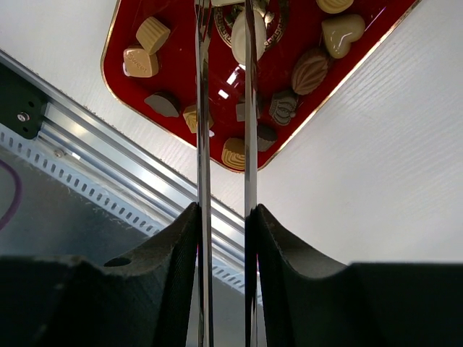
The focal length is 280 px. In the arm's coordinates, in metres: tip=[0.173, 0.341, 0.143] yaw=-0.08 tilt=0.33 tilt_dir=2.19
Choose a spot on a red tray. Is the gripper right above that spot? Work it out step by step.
Red tray: at (383, 14)
Where the gripper would land: (260, 114)
Gap right in the image ≈ 0.078 m
Gap up in the image ≈ 0.079 m
Image right, in the arm's axes = (cos(yaw), sin(yaw)) = (cos(-0.08), sin(-0.08)) = (0.997, -0.080)
Image up, in the arm's axes = (-sin(yaw), cos(yaw)) = (0.080, 0.997)
Move = gap right * image right + gap up * image up = 0.078 * (0.997, -0.080) + 0.079 * (0.080, 0.997) = (0.084, 0.073) m
New position = tip + move = (0.173, 0.341) + (0.084, 0.073) = (0.257, 0.414) m
Distance to move = sqrt(0.084^2 + 0.073^2) = 0.111 m
Lined up (within 0.02 m)? 0.111 >= 0.02, so no
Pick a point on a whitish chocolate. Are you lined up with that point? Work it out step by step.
Whitish chocolate: at (343, 30)
Where the gripper would land: (260, 114)
Gap right in the image ≈ 0.054 m
Gap up in the image ≈ 0.070 m
Image right, in the arm's axes = (cos(yaw), sin(yaw)) = (cos(-0.08), sin(-0.08)) = (0.997, -0.080)
Image up, in the arm's axes = (-sin(yaw), cos(yaw)) = (0.080, 0.997)
Move = gap right * image right + gap up * image up = 0.054 * (0.997, -0.080) + 0.070 * (0.080, 0.997) = (0.059, 0.065) m
New position = tip + move = (0.173, 0.341) + (0.059, 0.065) = (0.232, 0.406) m
Distance to move = sqrt(0.059^2 + 0.065^2) = 0.088 m
Lined up (within 0.02 m)? 0.088 >= 0.02, so no
